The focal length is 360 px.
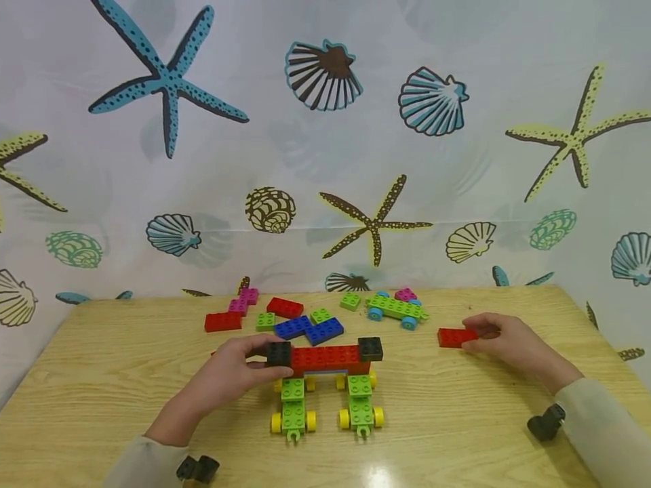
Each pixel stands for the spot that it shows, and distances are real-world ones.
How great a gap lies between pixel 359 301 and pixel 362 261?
0.298 ft

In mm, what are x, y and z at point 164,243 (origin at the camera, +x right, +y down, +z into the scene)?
(-280, -2, 631)

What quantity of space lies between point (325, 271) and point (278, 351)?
23.9 cm

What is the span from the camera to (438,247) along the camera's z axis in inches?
26.49

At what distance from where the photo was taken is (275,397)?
1.833 ft

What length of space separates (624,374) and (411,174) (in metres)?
0.509

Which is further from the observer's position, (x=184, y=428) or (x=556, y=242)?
(x=556, y=242)

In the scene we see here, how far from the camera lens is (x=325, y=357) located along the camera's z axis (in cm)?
51.0

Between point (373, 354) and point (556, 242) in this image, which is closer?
point (373, 354)

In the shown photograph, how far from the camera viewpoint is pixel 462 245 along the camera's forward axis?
67.1cm

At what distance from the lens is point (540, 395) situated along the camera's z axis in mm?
563

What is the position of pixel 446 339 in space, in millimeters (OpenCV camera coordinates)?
(213, 187, 632)

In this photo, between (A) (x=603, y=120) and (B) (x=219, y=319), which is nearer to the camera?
(A) (x=603, y=120)

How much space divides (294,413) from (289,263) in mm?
286

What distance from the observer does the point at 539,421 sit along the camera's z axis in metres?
0.493

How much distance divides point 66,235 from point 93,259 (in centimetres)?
6.9

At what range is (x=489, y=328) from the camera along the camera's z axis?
0.649 m

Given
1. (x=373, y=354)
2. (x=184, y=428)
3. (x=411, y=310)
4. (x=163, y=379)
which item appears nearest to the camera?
(x=184, y=428)

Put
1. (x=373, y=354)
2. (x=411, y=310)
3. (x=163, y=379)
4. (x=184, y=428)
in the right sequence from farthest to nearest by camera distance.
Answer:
(x=411, y=310) > (x=163, y=379) > (x=373, y=354) > (x=184, y=428)

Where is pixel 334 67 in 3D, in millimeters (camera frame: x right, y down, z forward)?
(12, -246, 452)

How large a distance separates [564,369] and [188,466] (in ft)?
1.600

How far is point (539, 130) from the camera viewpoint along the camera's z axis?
523 mm

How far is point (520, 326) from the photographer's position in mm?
550
